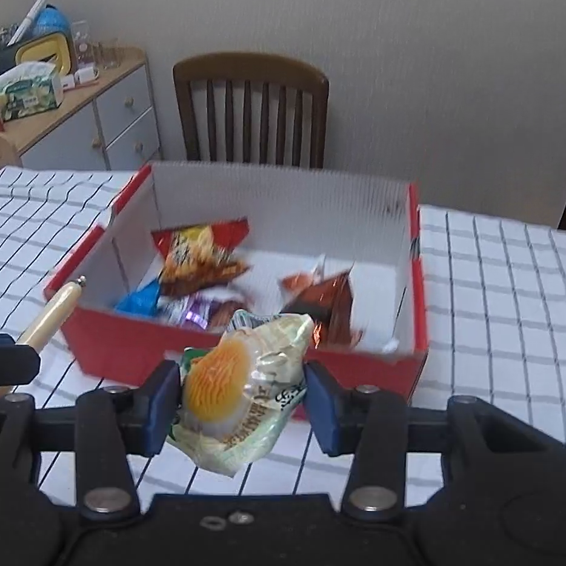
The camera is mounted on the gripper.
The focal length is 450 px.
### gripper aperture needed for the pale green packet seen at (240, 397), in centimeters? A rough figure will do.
3 cm

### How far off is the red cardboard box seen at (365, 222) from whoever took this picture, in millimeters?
444 mm

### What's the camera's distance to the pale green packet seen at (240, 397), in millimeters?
118 mm

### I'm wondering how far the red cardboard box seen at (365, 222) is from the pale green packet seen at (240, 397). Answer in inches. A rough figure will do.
14 in

